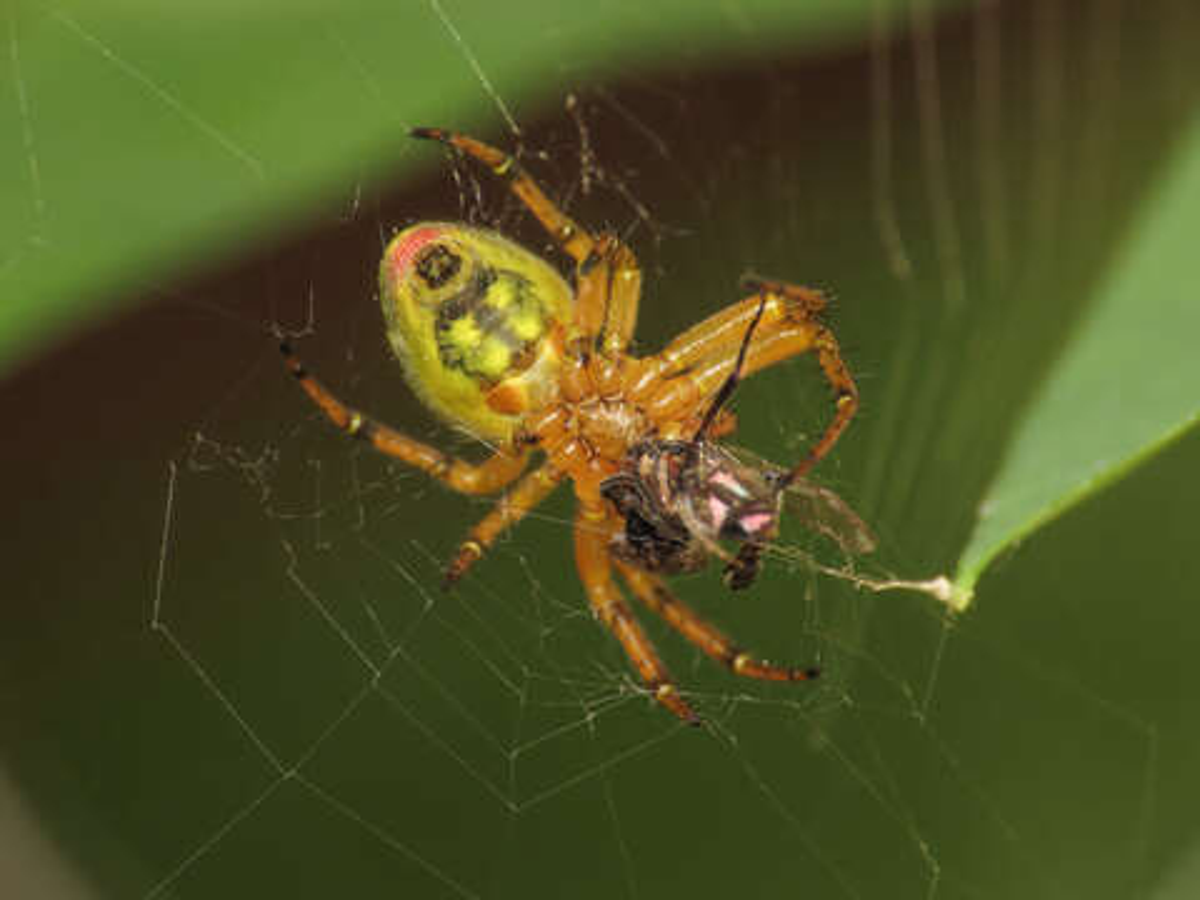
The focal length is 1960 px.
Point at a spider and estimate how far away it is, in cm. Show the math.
Location: (586, 403)
Opposite edges: (401, 233), (816, 673)
Span in the image = √((816 - 401)² + (673 - 233)²) = 605 px
Actual span ≈ 1.1 cm
Distance from the camera = focal length × actual span / span in the image = 1960 × 1.1 / 605 = 3.6 cm
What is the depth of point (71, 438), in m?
0.037
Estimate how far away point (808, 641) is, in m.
0.036
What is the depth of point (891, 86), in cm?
4.6
